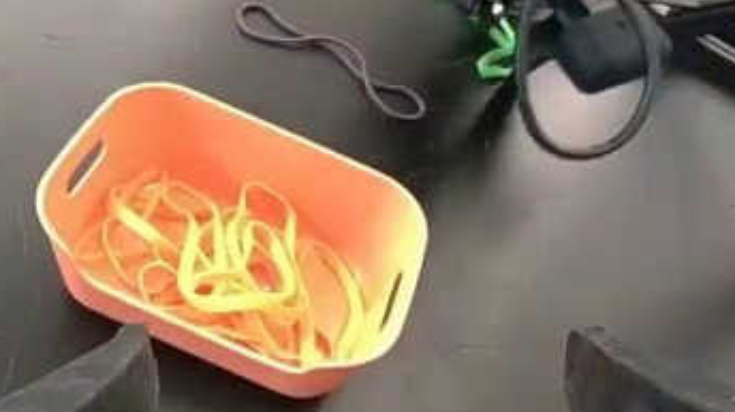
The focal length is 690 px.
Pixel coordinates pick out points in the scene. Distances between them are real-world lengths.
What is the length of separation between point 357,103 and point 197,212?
0.15 meters

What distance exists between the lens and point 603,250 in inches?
16.68

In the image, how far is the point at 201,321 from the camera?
28.9 centimetres

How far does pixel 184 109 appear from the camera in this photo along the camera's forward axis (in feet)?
1.05

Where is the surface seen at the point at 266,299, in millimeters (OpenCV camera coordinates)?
(-45, 41, 298)

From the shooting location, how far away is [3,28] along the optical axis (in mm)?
379

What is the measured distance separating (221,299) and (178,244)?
0.04 m

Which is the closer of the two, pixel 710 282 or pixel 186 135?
pixel 186 135

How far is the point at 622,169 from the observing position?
0.48 meters

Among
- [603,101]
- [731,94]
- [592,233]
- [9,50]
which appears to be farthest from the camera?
[731,94]

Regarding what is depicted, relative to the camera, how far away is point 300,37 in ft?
1.49

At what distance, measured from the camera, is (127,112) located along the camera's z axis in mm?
314

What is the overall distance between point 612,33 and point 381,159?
0.15 m

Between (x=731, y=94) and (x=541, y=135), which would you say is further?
(x=731, y=94)

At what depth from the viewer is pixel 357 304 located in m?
0.32

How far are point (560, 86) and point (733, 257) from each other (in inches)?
6.39

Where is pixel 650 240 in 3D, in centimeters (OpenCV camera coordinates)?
(17.4, 2.2, 44.4)

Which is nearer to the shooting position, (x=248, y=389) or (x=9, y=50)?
(x=248, y=389)

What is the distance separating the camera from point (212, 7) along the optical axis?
1.479 ft

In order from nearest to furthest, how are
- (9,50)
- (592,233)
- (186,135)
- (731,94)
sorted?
(186,135) → (9,50) → (592,233) → (731,94)

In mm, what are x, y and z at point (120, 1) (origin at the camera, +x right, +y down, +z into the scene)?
(-155, -128, 425)

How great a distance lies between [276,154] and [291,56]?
13.7cm

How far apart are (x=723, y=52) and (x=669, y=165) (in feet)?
0.50
